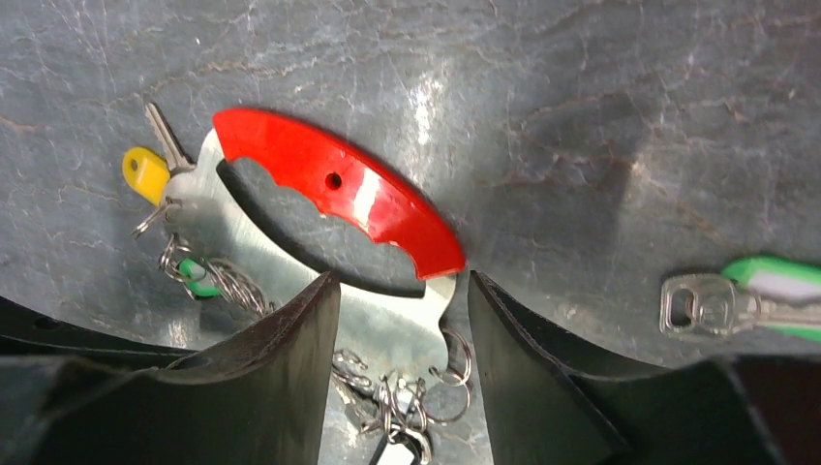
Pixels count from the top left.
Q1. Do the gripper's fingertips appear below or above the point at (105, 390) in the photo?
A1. The gripper's fingertips appear above the point at (105, 390) in the photo.

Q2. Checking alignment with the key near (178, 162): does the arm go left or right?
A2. left

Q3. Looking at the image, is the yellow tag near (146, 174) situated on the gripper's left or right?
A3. Left, judging by the image.

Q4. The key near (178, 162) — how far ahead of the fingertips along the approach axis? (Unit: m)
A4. Approximately 0.067 m.

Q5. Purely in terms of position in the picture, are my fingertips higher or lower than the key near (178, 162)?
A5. In the picture, the fingertips appear lower than the key near (178, 162).

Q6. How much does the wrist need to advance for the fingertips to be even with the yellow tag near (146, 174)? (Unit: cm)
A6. Estimated 7.0 cm.

